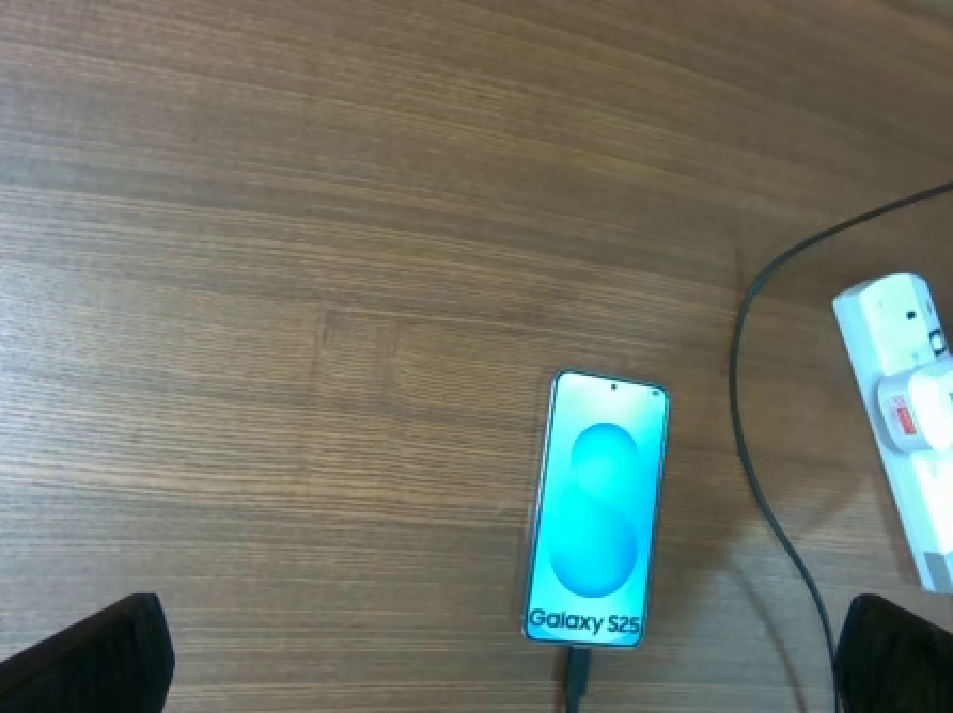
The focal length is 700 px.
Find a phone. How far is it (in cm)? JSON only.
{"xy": [588, 568], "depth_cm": 37.5}
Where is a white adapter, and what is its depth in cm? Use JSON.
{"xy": [926, 408], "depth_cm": 40.3}
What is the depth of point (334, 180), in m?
0.362
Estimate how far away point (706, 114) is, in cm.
43.7
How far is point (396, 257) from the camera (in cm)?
36.8
